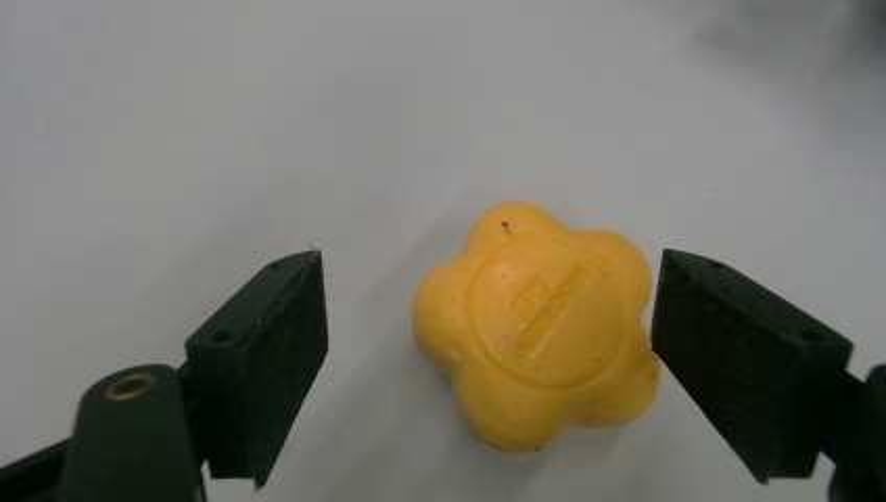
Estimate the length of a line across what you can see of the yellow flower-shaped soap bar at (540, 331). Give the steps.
Physical size ≈ 5.7 cm
Opposite edges: (503, 204), (568, 425)
Apparent size = √((568 - 503)² + (425 - 204)²) = 230 px
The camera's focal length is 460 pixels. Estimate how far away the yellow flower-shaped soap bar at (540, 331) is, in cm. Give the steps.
Depth = focal length · physical size / apparent size = 460 · 5.7 / 230 = 11.4 cm
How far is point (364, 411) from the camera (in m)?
0.14
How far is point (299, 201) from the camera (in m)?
0.16
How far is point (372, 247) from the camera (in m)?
0.15
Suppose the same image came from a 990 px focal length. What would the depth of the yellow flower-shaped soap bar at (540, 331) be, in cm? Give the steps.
Depth = focal length · physical size / apparent size = 990 · 5.7 / 230 = 24.5 cm
